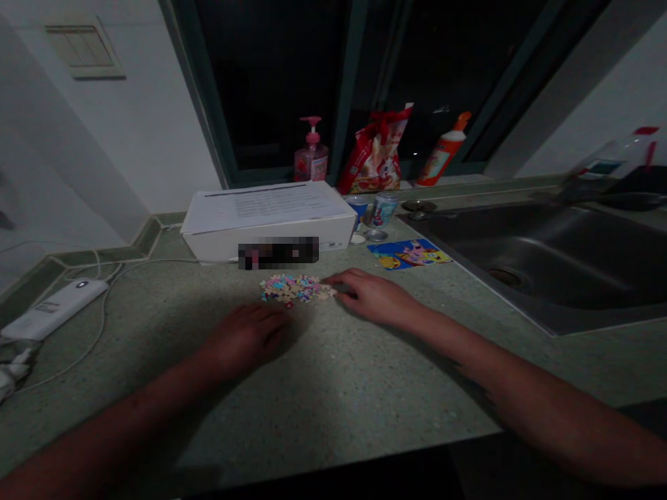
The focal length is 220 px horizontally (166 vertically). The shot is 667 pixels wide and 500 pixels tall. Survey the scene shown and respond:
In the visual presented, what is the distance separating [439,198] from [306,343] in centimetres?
68.8

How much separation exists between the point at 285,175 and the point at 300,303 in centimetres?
55.7

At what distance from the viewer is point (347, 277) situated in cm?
36.3

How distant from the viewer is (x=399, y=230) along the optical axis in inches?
24.37

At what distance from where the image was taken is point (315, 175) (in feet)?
1.968

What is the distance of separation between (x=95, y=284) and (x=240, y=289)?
0.296 m

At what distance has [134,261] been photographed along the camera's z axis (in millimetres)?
408

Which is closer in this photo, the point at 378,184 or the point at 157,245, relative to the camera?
the point at 157,245

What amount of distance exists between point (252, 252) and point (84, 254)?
450mm

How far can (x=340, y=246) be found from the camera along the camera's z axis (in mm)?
513

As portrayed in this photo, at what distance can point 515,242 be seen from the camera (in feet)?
2.814

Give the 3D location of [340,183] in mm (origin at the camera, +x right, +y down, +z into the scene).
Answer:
(17, -284, 721)

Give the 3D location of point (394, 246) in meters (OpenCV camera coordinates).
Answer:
(0.137, -0.010, 0.557)

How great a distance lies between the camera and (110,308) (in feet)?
1.060

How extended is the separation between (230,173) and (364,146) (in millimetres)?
391

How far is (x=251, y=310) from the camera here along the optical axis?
0.988ft

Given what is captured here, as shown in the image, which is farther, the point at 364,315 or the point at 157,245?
the point at 157,245

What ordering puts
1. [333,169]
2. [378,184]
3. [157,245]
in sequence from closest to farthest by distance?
1. [157,245]
2. [378,184]
3. [333,169]

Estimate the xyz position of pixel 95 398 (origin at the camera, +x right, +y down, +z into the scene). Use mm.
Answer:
(-304, 256, 217)

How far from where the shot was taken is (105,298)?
0.336m

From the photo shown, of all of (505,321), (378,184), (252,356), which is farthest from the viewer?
(378,184)

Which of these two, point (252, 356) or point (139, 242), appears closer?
point (252, 356)

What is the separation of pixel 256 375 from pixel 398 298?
243 mm
